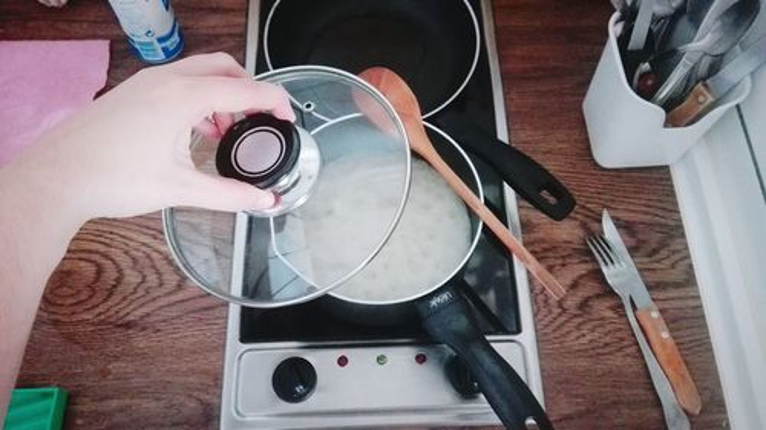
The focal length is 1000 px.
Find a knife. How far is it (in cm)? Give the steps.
Pixel: (656, 328)
Opposite edges: (604, 211), (696, 413)
Size in the image = √((696 - 604)² + (413 - 211)²) = 222 px
Real size ≈ 19.5 cm
Depth = focal length × real size / size in the image = 1000 × 19.5 / 222 = 87.8 cm
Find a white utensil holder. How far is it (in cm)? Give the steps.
Pixel: (638, 117)
Opposite edges: (584, 101), (700, 136)
Size in the image = √((700 - 584)² + (136 - 101)²) = 121 px
Real size ≈ 11.1 cm
Depth = focal length × real size / size in the image = 1000 × 11.1 / 121 = 91.7 cm
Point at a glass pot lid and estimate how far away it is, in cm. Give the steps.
Pixel: (310, 188)
Opposite edges: (209, 289), (383, 100)
Size in the image = √((383 - 209)² + (289 - 100)²) = 257 px
Real size ≈ 22.1 cm
Depth = focal length × real size / size in the image = 1000 × 22.1 / 257 = 86.0 cm
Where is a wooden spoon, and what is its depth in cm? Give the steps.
Pixel: (451, 178)
Opposite edges: (368, 71), (558, 297)
Size in the image = √((558 - 368)² + (297 - 71)²) = 295 px
Real size ≈ 27.1 cm
Depth = focal length × real size / size in the image = 1000 × 27.1 / 295 = 91.9 cm
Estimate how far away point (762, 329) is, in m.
0.868
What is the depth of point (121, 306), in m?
0.928
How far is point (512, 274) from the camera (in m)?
0.924
